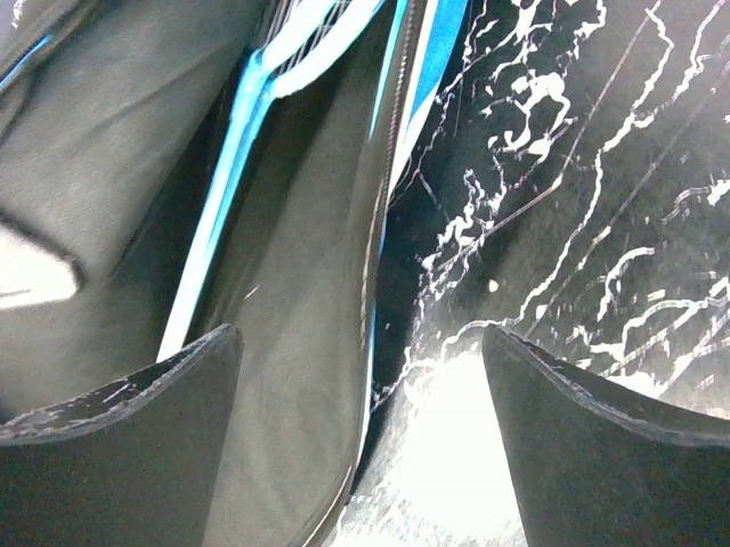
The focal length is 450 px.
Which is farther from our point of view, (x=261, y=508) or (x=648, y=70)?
(x=261, y=508)

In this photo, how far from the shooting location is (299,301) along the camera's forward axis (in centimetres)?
27.8

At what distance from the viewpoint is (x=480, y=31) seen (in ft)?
0.763

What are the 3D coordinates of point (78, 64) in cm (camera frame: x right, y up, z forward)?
(-9.0, 6.6, 13.6)

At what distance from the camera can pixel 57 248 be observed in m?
0.159

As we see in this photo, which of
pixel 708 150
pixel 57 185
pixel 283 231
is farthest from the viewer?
pixel 283 231

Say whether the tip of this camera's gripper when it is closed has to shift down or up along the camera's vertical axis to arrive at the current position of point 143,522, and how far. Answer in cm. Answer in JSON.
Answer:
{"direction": "down", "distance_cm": 2.7}

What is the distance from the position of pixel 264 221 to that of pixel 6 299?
0.144 meters

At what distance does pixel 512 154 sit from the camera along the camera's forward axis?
9.02 inches

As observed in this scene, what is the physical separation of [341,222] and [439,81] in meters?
0.094

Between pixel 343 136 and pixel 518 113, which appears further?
pixel 343 136

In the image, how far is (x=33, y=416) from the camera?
0.078 m

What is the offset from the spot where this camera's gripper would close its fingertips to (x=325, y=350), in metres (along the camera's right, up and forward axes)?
(-0.024, -0.024, 0.118)

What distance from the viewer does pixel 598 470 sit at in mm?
77

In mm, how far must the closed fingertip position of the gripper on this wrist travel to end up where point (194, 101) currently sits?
101

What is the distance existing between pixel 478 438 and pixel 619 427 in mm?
184

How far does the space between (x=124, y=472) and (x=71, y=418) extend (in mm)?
13

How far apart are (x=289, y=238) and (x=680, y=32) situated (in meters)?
0.223

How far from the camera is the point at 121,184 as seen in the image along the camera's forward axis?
156mm

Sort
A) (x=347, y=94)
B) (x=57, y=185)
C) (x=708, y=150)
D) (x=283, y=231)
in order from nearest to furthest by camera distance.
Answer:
(x=57, y=185), (x=708, y=150), (x=347, y=94), (x=283, y=231)

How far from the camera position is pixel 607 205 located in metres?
0.214

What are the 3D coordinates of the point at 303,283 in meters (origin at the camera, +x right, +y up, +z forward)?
(-0.040, -0.003, 0.276)

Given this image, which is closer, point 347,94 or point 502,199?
point 502,199

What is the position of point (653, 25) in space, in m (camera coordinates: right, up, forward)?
(0.131, 0.117, 0.204)

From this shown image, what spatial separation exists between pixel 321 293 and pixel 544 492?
0.619ft

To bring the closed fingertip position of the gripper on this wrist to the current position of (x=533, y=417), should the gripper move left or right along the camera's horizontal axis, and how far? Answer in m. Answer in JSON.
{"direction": "right", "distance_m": 0.041}

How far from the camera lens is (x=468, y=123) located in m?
0.237
